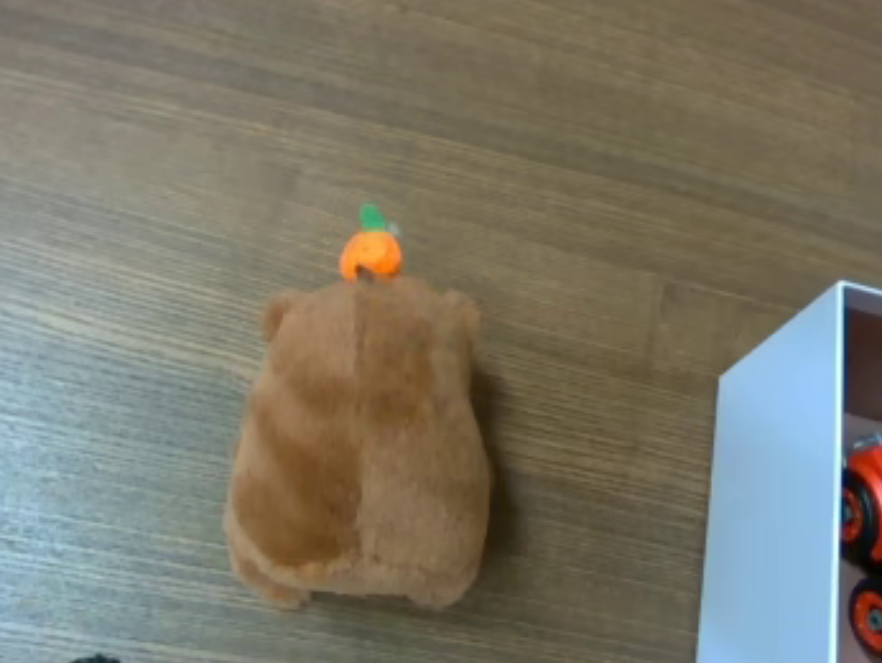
Give me the width of the brown plush at pixel <360, 465>, please.
Answer:
Approximately 6.8 cm.
How far away does the brown plush at pixel <360, 465> sit from the point where this was shot?
Answer:
Approximately 22.3 cm.
